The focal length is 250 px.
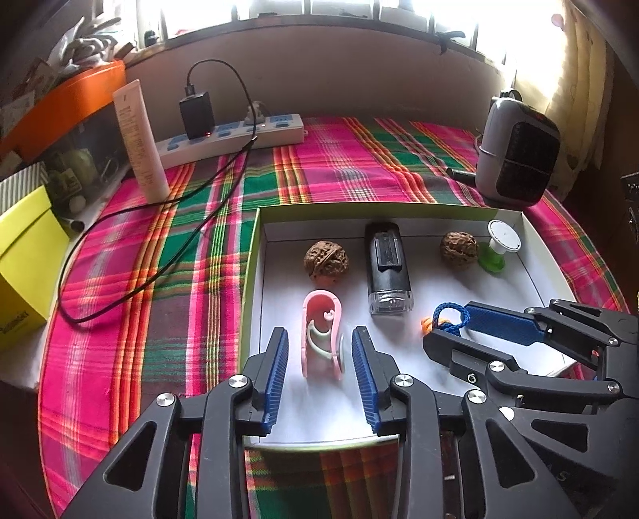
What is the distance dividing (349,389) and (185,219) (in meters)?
0.208

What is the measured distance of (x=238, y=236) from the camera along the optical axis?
19.5 centimetres

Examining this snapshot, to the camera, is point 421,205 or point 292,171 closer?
point 421,205

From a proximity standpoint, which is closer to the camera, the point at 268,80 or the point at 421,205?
the point at 421,205

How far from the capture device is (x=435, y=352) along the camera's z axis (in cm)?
12.1

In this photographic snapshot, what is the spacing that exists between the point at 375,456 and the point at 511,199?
304 millimetres

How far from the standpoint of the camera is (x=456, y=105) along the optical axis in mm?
430

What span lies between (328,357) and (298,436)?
1.83 inches

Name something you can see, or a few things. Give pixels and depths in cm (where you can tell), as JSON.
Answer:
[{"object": "white tray", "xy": [531, 276]}, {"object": "pink clip", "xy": [322, 331], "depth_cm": 13.1}]

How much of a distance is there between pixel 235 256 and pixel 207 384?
97 millimetres

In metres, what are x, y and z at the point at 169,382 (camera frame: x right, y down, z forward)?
(-0.093, 0.069, 0.121)

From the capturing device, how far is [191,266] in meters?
0.176

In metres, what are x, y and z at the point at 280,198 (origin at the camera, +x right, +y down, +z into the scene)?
(-0.037, -0.069, 0.225)

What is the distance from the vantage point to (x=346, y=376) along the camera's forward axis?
5.02 inches

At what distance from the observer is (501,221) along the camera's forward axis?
0.593 feet

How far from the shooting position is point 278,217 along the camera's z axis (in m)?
0.170

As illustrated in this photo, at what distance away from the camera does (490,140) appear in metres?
0.191

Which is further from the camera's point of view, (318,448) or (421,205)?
(421,205)
